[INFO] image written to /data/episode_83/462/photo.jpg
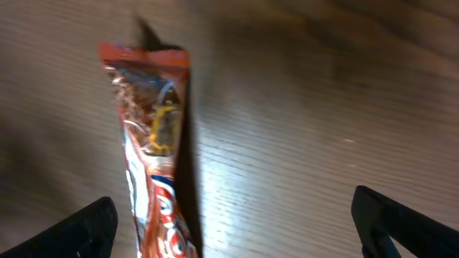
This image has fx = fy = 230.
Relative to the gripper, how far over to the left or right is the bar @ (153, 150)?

42 mm left

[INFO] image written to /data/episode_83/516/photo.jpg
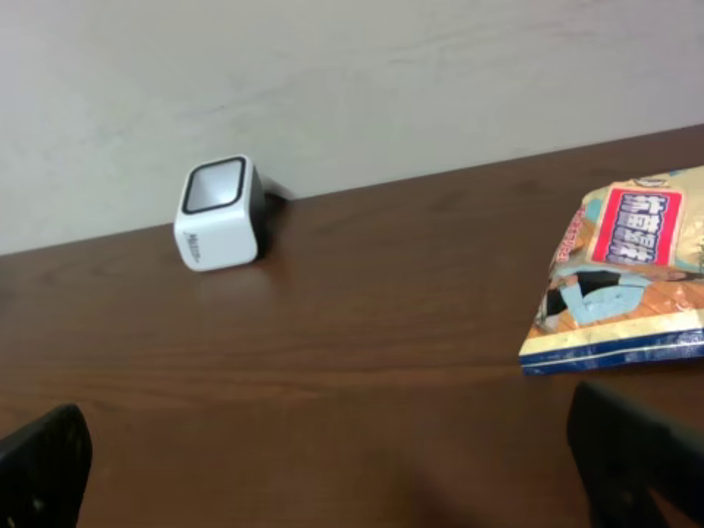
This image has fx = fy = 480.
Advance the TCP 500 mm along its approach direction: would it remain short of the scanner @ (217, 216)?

nope

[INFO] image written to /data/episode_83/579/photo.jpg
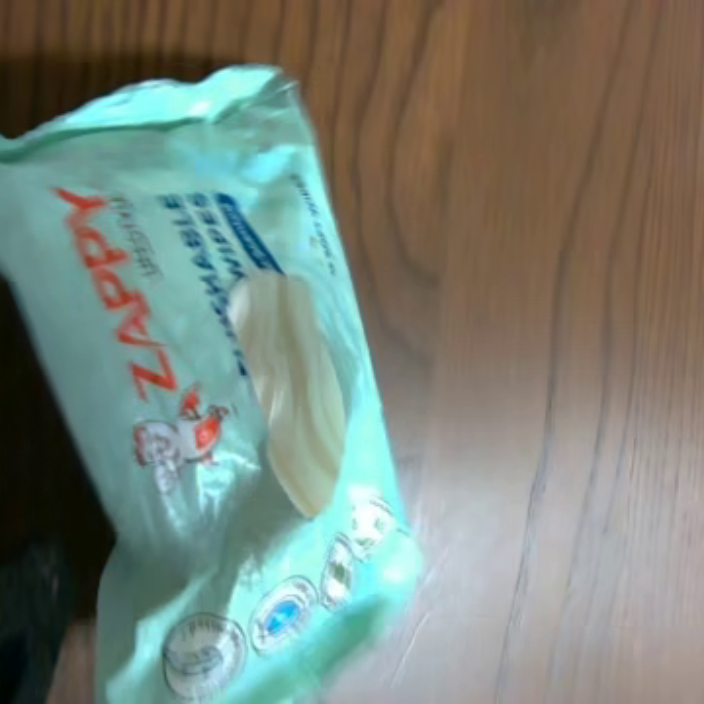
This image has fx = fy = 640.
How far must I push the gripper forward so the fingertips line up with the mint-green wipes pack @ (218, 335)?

23 mm

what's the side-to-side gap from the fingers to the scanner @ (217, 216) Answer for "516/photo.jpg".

102 mm left

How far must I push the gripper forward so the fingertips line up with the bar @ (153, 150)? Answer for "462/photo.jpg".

42 mm

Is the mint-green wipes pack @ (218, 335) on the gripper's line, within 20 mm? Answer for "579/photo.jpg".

nope

